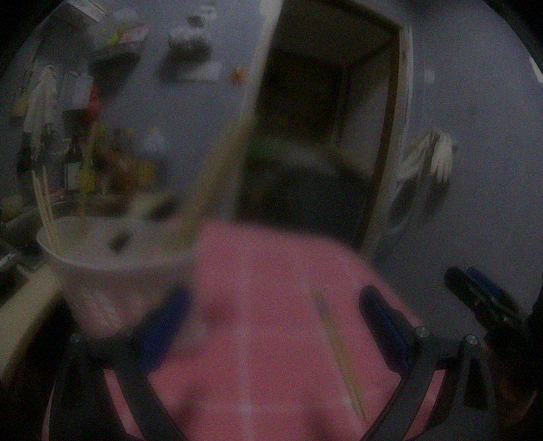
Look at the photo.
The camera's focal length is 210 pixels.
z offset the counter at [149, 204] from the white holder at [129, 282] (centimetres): 45
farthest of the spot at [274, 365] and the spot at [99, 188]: spot at [99, 188]
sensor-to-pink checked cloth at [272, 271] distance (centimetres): 36
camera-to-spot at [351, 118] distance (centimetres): 159
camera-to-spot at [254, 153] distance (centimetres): 185
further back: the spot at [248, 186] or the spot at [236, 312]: spot at [248, 186]
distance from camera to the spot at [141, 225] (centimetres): 17
